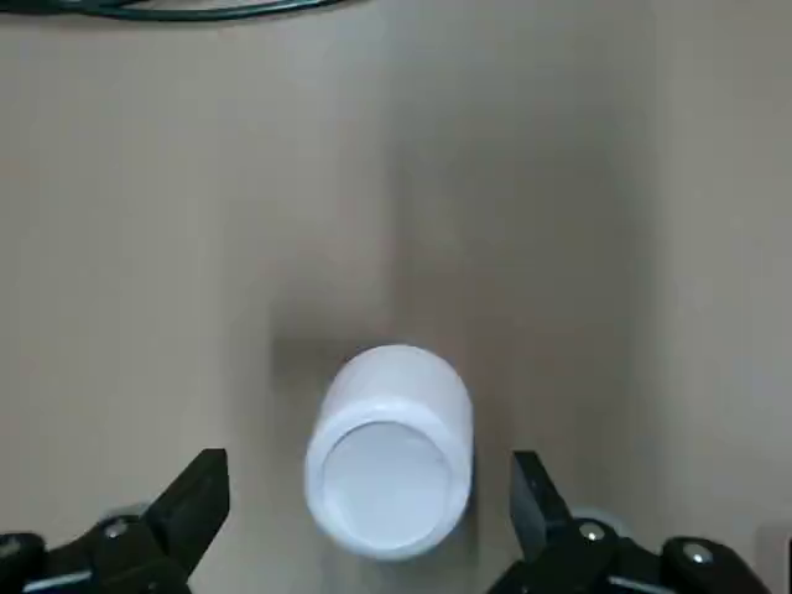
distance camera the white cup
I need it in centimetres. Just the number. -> 15.7
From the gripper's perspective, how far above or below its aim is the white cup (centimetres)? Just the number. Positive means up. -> -0.1
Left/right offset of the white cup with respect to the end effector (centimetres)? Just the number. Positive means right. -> +0.5
